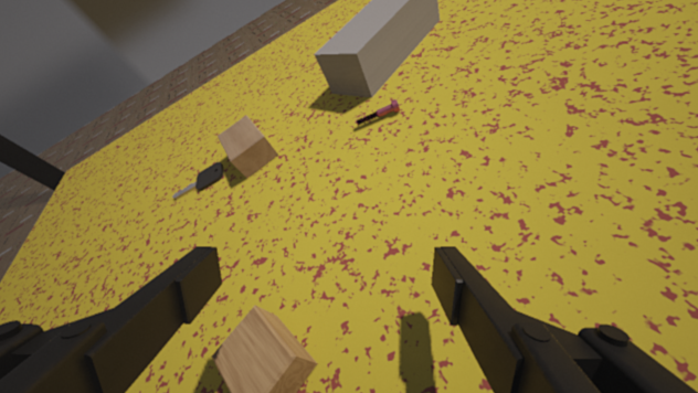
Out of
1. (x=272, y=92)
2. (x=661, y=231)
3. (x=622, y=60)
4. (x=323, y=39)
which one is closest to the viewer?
(x=661, y=231)

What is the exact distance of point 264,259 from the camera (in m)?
0.17

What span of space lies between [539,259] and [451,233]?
0.04 m

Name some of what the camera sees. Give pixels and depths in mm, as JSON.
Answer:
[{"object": "bolt", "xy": [380, 113], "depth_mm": 208}, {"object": "key", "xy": [203, 179], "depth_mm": 253}, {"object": "block", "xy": [263, 358], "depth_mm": 111}]

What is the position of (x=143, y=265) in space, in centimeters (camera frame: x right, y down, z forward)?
(-16.2, 5.4, 21.4)

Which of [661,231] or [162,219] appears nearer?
[661,231]

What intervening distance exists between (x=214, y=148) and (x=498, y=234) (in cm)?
27.7

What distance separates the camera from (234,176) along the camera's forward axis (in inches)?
9.56

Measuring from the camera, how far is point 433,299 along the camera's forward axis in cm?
12.0

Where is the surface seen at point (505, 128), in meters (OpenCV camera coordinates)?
(0.093, -0.040, 0.163)

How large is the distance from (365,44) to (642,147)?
0.18m

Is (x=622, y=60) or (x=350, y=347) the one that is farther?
(x=622, y=60)

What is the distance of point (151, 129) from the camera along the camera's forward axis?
0.41 meters

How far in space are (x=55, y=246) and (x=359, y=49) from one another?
37.1 centimetres

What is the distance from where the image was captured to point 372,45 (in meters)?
0.22

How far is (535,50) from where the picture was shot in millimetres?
195

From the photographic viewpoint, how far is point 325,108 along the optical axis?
0.26 metres

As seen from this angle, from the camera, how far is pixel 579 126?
145mm
